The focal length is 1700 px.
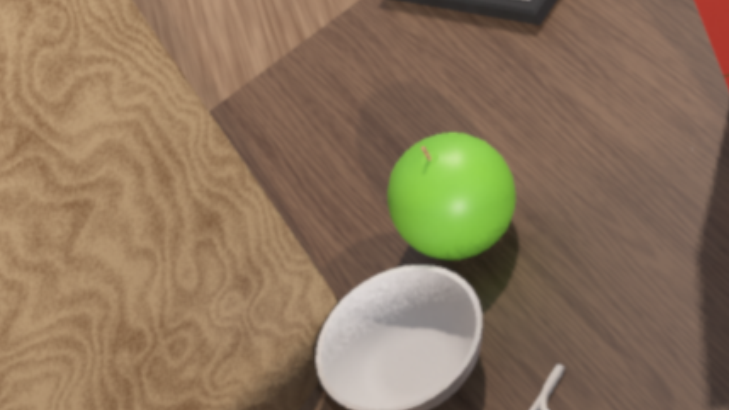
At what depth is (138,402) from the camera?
2.853 feet

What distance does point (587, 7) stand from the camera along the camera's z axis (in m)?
1.081

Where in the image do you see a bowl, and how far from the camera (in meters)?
[401, 342], 0.963 meters

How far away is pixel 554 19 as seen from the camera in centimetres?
108.6

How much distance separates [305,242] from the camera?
1.049 metres

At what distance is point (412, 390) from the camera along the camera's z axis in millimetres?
940
